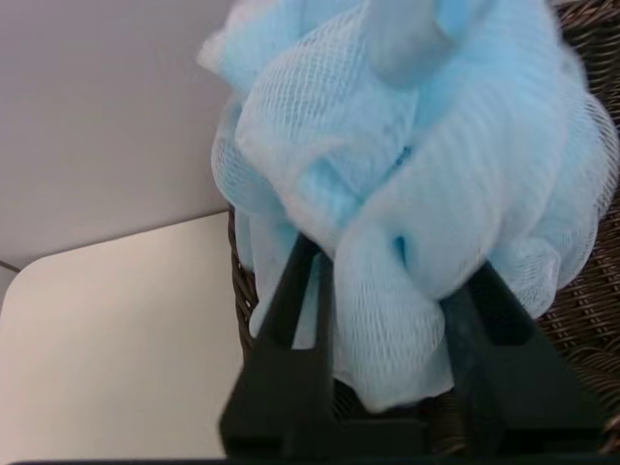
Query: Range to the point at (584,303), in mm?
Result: 229mm
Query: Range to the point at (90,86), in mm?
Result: 220mm
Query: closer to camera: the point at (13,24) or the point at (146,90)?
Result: The point at (13,24)
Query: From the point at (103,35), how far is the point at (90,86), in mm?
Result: 32mm
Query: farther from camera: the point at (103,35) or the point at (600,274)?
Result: The point at (600,274)
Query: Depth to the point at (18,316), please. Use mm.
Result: 329mm
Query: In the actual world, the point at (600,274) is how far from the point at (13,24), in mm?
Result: 323mm
